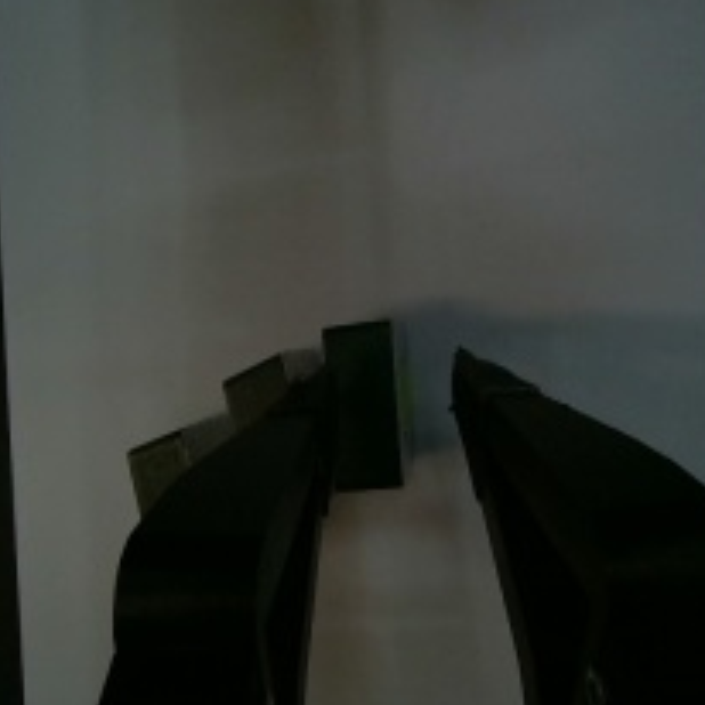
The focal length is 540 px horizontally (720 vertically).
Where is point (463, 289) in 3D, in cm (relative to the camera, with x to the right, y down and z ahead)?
(3.8, -1.6, 17.9)

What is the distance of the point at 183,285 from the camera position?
0.651 feet

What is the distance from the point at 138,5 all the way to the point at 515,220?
0.152 metres

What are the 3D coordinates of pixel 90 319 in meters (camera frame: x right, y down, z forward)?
(-0.100, -0.009, 0.206)

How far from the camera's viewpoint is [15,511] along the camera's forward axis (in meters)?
0.216

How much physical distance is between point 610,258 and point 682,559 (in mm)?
115

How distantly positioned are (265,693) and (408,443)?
9.9 centimetres

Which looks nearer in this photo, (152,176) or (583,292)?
(583,292)

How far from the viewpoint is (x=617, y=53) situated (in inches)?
6.56

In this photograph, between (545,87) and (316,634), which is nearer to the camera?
(545,87)

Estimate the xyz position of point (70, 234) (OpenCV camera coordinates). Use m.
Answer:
(-0.109, -0.034, 0.207)

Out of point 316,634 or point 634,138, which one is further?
point 316,634

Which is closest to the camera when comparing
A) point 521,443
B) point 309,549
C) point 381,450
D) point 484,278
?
point 521,443

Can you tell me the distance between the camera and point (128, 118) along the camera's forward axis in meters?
0.201

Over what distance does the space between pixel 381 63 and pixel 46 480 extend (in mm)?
174

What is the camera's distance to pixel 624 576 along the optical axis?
0.231 ft

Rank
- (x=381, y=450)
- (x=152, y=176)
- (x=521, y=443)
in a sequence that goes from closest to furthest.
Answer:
(x=521, y=443) < (x=381, y=450) < (x=152, y=176)

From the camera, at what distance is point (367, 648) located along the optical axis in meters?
0.190

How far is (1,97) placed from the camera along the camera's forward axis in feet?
0.694

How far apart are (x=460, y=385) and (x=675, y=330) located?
82 mm

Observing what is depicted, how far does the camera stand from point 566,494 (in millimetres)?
82

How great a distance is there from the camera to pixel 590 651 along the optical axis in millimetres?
80

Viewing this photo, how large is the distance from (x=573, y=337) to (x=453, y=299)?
0.131 feet
